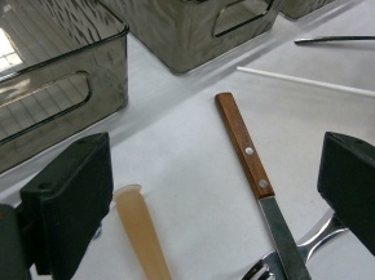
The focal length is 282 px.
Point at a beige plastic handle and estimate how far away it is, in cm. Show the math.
Pixel: (140, 227)
Edge pixels: (129, 240), (156, 231)
Size in the image = sqrt((156 - 129)^2 + (240 - 231)^2) = 28 px
Actual size: about 1.7 cm
Depth = focal length * actual size / size in the image = 282 * 1.7 / 28 = 17.1 cm
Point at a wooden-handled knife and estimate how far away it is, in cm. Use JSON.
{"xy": [250, 160], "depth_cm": 21.3}
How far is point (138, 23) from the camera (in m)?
0.267
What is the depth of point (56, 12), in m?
0.265
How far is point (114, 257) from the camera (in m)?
0.170
